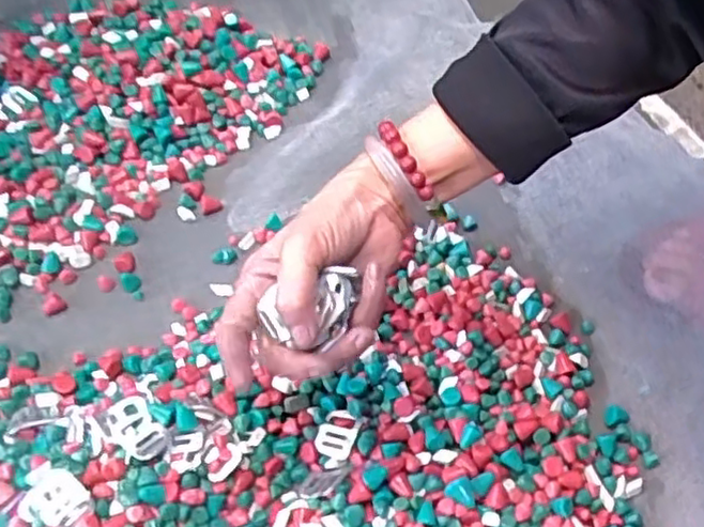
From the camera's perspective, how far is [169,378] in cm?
51.7

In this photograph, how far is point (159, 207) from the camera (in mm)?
605

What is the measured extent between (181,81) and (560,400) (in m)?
0.40

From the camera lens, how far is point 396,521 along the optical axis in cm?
44.4

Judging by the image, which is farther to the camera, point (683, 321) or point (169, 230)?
point (169, 230)

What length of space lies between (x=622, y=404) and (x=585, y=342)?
0.05 metres

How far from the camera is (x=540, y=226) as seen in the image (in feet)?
1.88

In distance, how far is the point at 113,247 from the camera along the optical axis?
583mm

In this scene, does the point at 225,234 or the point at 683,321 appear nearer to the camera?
the point at 683,321

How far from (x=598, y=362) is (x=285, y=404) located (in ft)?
0.74

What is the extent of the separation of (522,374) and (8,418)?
1.162 ft

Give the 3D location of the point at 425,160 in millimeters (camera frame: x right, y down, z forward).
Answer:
(42, -58, 412)

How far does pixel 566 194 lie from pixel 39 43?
46.5cm

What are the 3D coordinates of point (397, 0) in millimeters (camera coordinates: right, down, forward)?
(42, -235, 660)

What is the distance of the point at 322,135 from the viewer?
58.9cm

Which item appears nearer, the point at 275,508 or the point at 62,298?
the point at 275,508

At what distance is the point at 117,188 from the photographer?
0.61m

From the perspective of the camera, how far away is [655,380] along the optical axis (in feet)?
1.60

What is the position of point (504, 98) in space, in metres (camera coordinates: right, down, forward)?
(0.084, -0.090, 0.392)

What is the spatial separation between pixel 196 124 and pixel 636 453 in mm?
434

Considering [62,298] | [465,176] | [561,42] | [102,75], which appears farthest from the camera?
[102,75]

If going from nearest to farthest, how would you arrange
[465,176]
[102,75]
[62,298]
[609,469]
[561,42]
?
[561,42], [465,176], [609,469], [62,298], [102,75]

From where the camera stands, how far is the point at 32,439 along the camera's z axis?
49.1 cm
